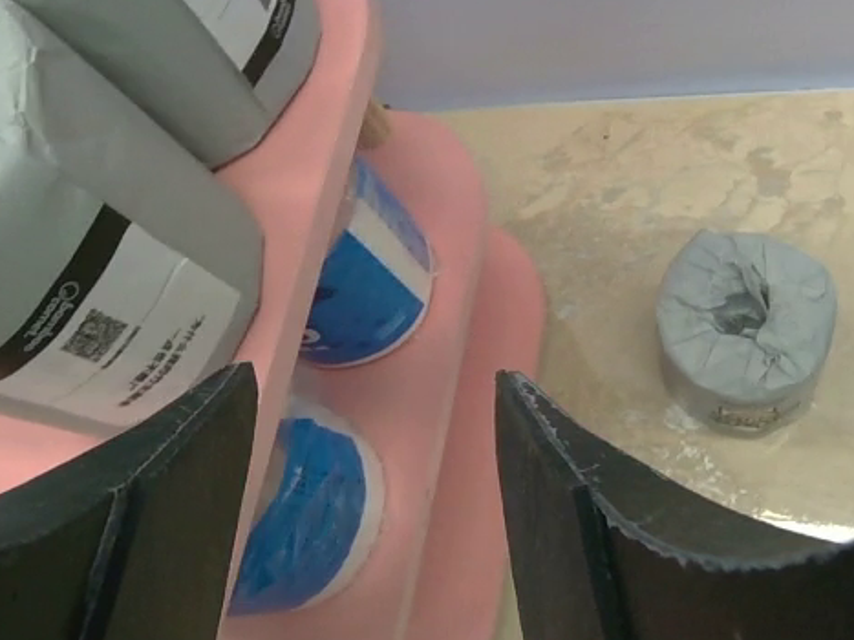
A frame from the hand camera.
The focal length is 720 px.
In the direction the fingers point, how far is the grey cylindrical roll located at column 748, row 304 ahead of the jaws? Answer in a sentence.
Moving straight along its axis, the tool tip reaches the level of the grey cylindrical roll located at column 748, row 304 after 0.189 m.
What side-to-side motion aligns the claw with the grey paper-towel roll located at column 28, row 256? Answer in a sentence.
Measured sideways from the fingers, the position of the grey paper-towel roll located at column 28, row 256 is 0.085 m left.
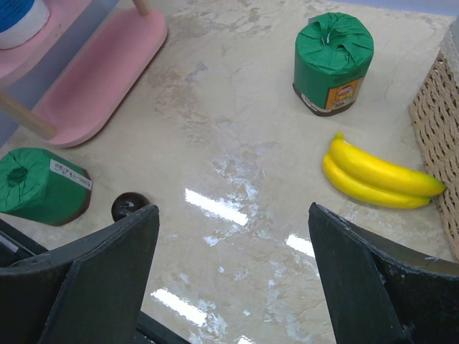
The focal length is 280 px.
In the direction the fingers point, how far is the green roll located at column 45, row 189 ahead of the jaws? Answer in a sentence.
Moving straight along its axis, the tool tip reaches the level of the green roll located at column 45, row 189 after 0.176 m.
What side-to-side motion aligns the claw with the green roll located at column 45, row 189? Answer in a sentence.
Measured sideways from the fingers, the position of the green roll located at column 45, row 189 is 0.289 m left.
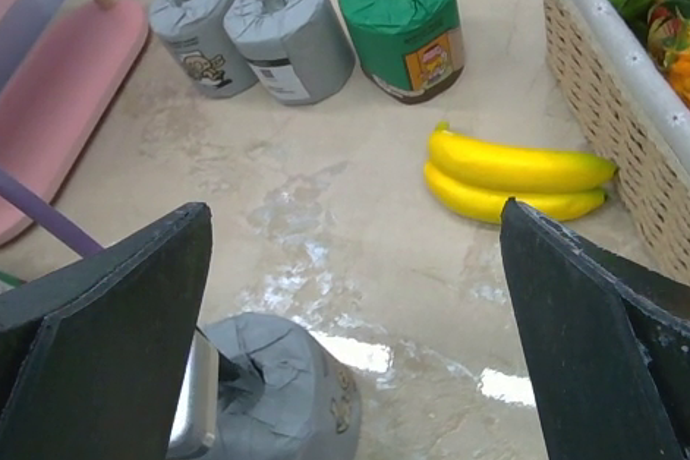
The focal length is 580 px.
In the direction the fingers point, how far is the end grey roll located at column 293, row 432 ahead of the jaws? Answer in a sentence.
Moving straight along its axis, the tool tip reaches the level of the end grey roll located at column 293, row 432 after 0.006 m.
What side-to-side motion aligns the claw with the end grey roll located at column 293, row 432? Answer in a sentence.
Measured sideways from the fingers, the position of the end grey roll located at column 293, row 432 is 0.038 m left.
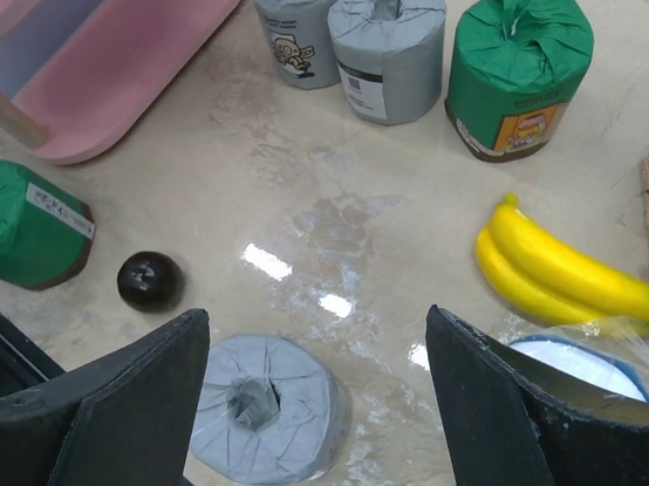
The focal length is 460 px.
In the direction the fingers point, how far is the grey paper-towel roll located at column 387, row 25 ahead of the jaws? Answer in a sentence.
Moving straight along its axis, the tool tip reaches the level of the grey paper-towel roll located at column 387, row 25 after 0.349 m.
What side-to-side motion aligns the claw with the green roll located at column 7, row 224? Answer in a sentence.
Measured sideways from the fingers, the position of the green roll located at column 7, row 224 is 0.290 m left.
